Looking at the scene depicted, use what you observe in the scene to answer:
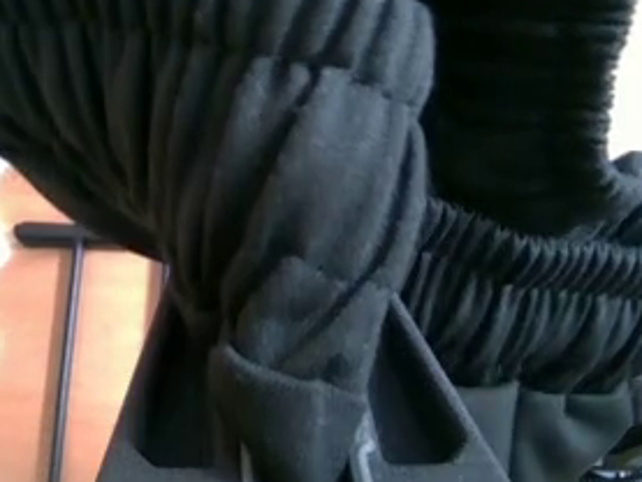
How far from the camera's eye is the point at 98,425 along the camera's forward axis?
1.230 metres

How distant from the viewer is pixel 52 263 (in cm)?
130.7

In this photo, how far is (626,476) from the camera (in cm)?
100.1

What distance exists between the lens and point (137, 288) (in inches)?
50.73

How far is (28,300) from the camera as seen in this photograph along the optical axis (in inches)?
50.76

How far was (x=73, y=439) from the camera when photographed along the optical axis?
122.5 cm
